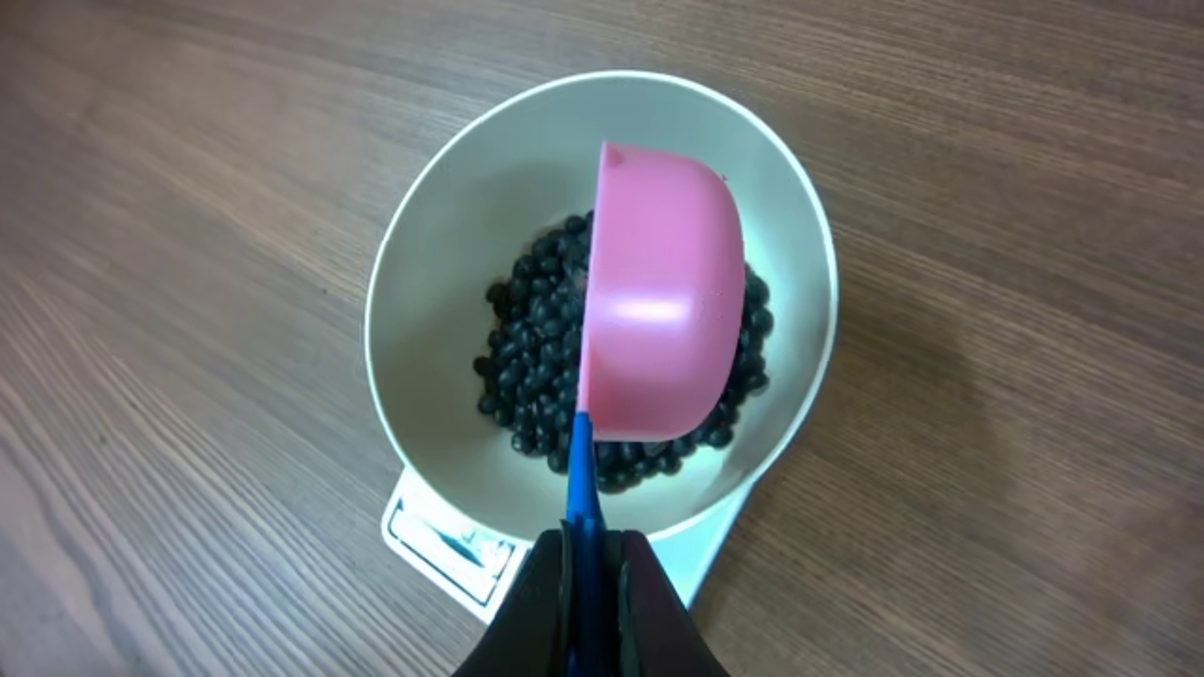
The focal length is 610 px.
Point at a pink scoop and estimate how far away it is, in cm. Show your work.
Location: (666, 256)
Opposite edges: (651, 440), (677, 157)
Size in the image = √((677 - 651)² + (440 - 157)²) = 284 px
Actual size ≈ 6.4 cm
Distance = focal length · actual size / size in the image = 610 · 6.4 / 284 = 13.7 cm
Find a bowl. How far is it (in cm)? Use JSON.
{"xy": [508, 179], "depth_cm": 25.8}
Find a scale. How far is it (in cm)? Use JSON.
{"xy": [461, 557], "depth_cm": 29.1}
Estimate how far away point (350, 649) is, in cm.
32.0
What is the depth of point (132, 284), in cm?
43.5
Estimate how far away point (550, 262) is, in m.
0.263
